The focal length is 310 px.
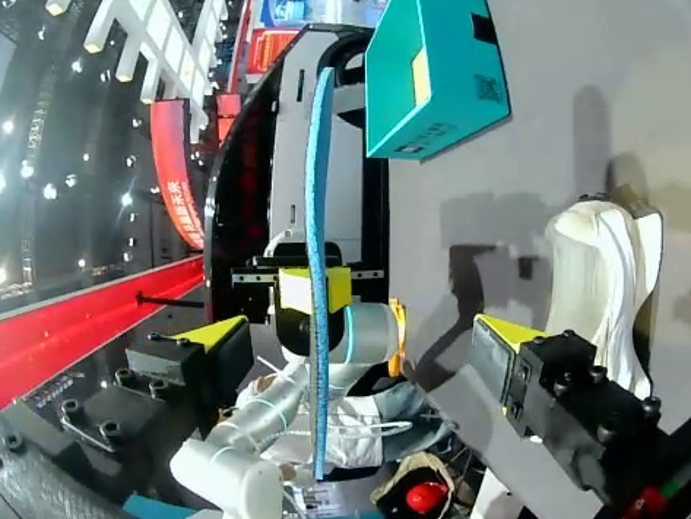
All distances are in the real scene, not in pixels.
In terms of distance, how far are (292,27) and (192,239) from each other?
5.73 meters

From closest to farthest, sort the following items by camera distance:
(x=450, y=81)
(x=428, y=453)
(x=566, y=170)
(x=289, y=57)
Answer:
1. (x=566, y=170)
2. (x=450, y=81)
3. (x=428, y=453)
4. (x=289, y=57)

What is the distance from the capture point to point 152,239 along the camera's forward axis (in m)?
6.45

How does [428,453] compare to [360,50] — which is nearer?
[428,453]

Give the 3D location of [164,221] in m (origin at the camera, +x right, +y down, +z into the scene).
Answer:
(-4.394, -0.764, 6.558)

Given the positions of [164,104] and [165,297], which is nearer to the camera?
[164,104]

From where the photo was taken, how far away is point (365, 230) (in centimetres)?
271.4

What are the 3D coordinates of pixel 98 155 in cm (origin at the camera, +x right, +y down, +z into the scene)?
(-508.1, -184.0, 456.2)

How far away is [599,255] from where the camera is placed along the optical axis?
18.0 cm

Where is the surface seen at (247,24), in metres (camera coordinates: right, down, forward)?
(-2.658, -5.929, 6.011)

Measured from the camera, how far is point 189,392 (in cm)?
7.4

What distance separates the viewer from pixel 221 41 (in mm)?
5970

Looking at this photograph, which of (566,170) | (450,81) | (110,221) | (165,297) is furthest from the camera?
(165,297)

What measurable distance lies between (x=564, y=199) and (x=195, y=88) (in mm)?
8017

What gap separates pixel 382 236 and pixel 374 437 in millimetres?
1820

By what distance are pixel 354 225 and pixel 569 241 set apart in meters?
2.51

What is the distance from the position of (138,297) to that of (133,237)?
1363mm

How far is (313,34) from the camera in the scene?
243.3 cm

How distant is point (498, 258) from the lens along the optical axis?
45.4cm

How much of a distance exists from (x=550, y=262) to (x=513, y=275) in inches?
3.15

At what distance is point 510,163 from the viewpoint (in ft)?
1.32

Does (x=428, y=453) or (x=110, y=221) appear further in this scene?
(x=110, y=221)

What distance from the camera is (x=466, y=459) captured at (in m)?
1.58
